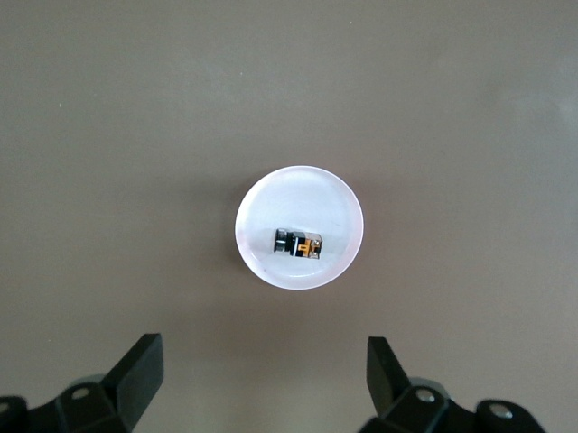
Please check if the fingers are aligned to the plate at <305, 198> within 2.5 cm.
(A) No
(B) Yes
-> A
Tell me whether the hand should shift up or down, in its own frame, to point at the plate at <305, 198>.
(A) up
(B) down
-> A
